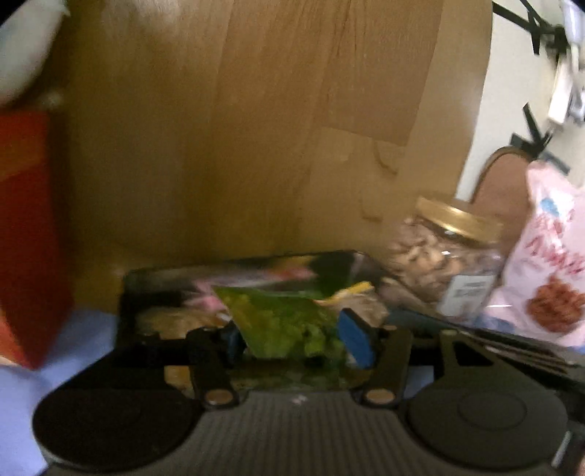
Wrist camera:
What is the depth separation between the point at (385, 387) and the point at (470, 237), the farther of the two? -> 5.3 inches.
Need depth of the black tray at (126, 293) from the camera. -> 5.7 inches.
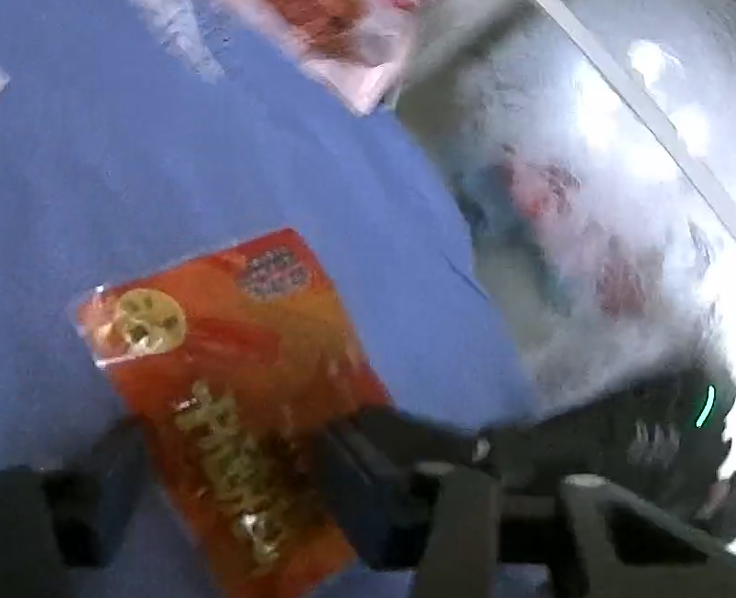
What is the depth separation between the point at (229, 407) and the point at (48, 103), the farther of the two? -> 1.6 inches.
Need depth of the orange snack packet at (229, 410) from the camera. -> 6.6 inches.
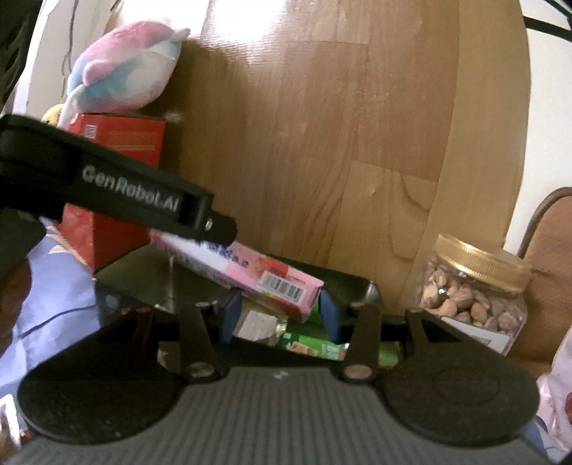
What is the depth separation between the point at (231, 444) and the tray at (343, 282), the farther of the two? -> 8.1 inches.
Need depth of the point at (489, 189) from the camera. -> 7.5 inches.
